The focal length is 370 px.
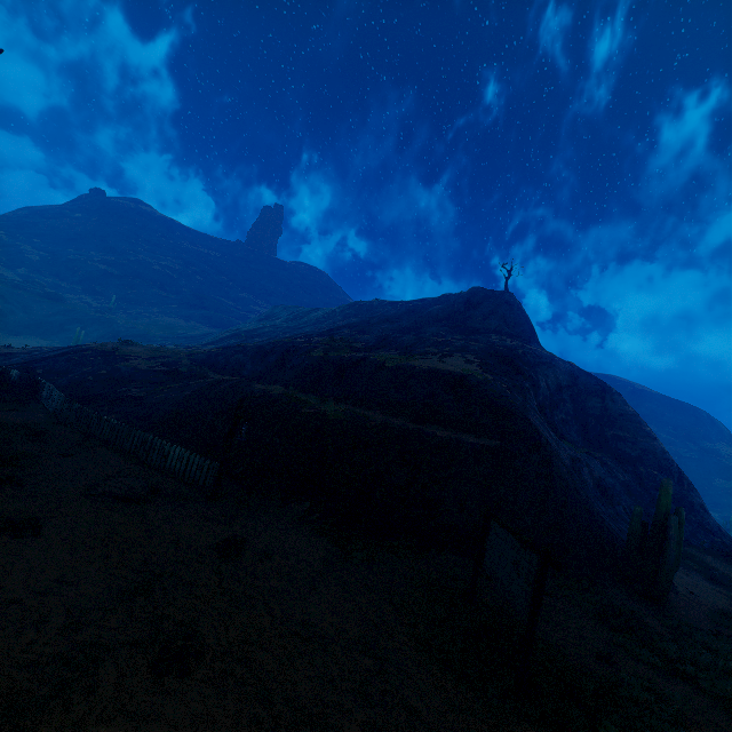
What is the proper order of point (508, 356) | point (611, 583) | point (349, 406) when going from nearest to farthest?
point (611, 583) → point (349, 406) → point (508, 356)

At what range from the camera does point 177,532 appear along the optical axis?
8.21 meters

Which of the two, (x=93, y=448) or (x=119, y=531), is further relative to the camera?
(x=93, y=448)

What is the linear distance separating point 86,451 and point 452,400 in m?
14.5

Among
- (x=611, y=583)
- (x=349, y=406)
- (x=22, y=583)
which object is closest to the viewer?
(x=22, y=583)

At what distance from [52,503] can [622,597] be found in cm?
1640

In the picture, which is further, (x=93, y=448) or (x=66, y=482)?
(x=93, y=448)

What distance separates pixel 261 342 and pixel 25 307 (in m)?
59.3

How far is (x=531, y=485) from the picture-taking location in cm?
1380

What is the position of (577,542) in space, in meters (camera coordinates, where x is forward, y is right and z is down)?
(13.27, 7.65, 6.40)

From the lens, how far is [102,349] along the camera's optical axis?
27500mm

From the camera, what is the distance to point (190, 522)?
28.7ft

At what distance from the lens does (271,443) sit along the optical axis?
13.9 meters

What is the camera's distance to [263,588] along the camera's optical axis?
23.1ft

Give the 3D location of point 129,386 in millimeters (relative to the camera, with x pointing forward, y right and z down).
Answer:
(24016, -15498, 1313)

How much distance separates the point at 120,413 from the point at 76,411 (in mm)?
2611

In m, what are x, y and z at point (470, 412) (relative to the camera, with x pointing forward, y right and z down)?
(16.72, 4.78, 2.12)

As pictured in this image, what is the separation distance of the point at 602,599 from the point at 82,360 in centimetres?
3124

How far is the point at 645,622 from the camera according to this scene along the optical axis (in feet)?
30.5

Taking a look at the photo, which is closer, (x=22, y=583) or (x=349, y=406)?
(x=22, y=583)

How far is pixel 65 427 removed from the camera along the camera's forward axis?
49.5 feet

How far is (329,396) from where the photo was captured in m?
18.7

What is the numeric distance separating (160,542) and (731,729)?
1118 cm
